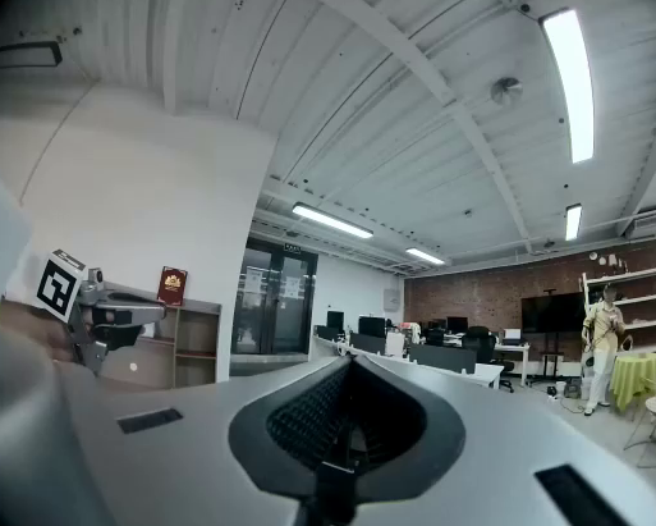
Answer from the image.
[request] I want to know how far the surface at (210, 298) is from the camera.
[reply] 1.24 m
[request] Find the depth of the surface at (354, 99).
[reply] 1.25 m
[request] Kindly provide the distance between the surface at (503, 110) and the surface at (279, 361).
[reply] 5.08 m
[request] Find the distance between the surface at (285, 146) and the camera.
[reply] 1.84 m
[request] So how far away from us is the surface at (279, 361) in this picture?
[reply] 3.91 m
